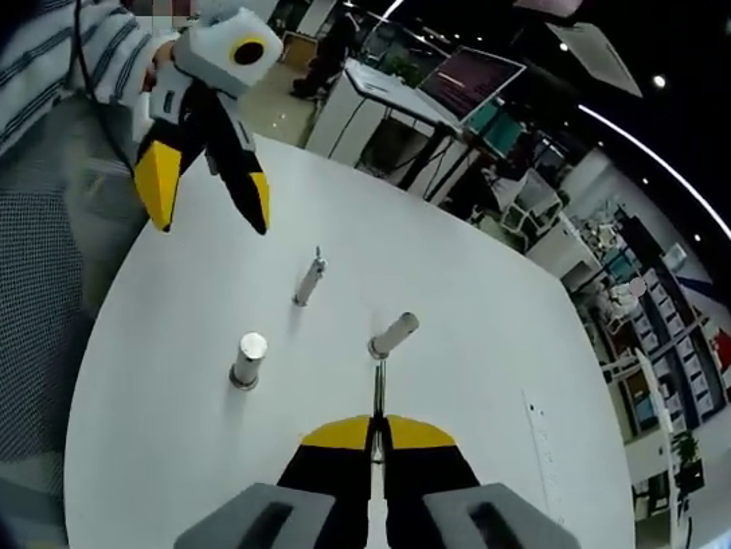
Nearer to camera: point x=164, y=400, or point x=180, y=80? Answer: Point x=180, y=80 is in front.
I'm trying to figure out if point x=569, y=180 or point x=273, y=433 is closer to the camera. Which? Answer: Point x=273, y=433 is closest.
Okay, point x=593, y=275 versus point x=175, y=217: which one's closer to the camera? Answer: Point x=175, y=217 is closest.
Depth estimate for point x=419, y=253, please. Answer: Looks like 483 mm.
